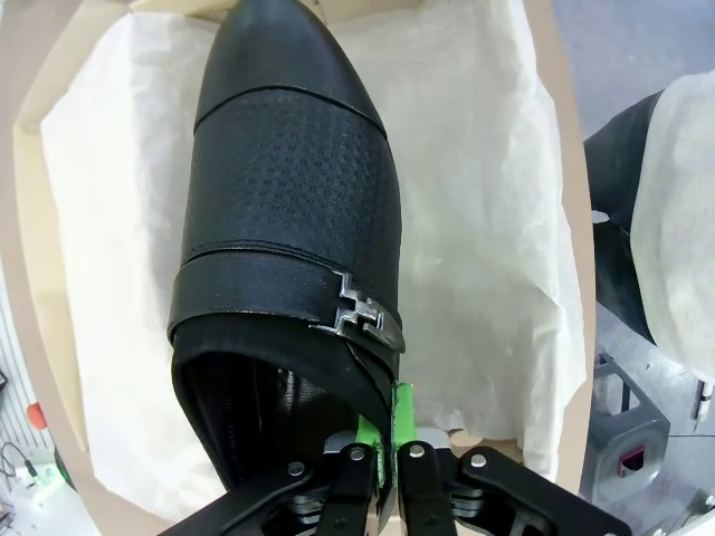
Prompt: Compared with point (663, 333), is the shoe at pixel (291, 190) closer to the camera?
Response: yes

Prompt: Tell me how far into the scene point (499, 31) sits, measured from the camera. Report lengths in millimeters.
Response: Approximately 170 mm.

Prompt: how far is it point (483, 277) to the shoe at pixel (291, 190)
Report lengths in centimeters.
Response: About 15.8 cm.

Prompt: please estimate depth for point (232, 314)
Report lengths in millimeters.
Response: I'd estimate 107 mm.

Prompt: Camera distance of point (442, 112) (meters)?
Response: Roughly 0.249 m from the viewpoint.

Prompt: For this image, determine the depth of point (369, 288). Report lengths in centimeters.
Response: Around 13.3 cm.

